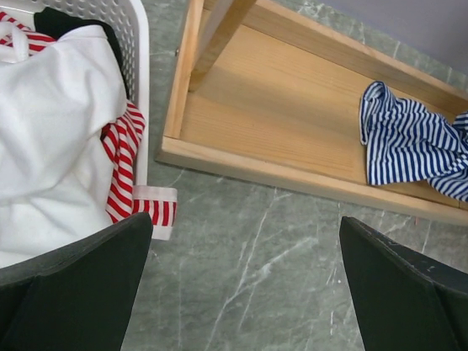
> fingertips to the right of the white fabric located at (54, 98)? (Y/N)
Y
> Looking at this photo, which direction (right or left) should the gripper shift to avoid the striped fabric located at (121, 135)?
right
